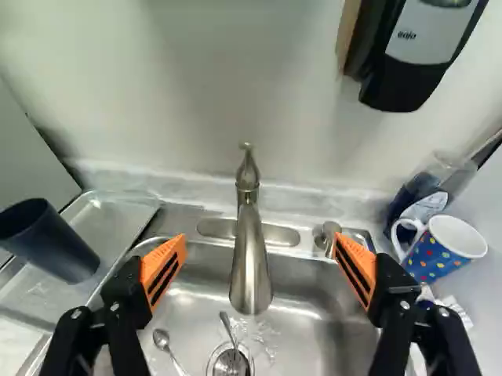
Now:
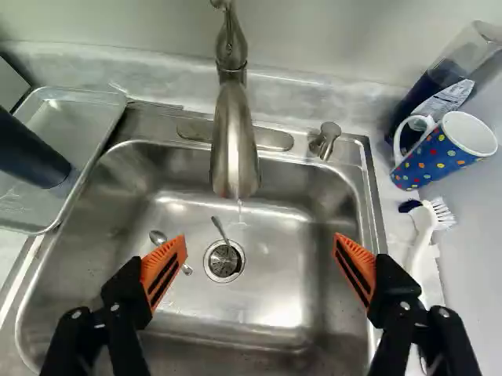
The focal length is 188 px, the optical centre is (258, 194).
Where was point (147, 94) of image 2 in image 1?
[177, 197]
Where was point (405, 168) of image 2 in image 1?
[409, 265]
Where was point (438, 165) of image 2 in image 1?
[438, 265]
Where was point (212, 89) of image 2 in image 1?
[230, 195]
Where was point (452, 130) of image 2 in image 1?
[439, 233]
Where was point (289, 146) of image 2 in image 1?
[297, 242]
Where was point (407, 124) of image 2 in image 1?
[399, 224]
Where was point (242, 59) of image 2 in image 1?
[256, 181]
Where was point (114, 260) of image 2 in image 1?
hidden
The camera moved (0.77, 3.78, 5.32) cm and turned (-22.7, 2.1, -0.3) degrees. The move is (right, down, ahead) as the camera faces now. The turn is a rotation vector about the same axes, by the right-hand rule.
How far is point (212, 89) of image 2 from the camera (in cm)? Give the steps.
Match in image 1: (230, 195)
Lens distortion: small
Corrected for the turn = (230, 195) rotated by (22.7, -2.1, 0.3) degrees = (220, 116)
Parallax in y = 116 - 89 = 27 px
Pixels from centre = 116 - 194 = -78 px
Depth = (focal length × move down - pixels from centre × move ahead) / parallax = (188 × 3.78 - (-78) × 5.32) / 27 = (710.64 - (-414.96)) / 27 = 1125.6 / 27 = 41.7 cm
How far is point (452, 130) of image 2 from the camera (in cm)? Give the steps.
Match in image 1: (439, 233)
Lens distortion: too large to triangulate
Estimated depth ≈ 28.6 cm
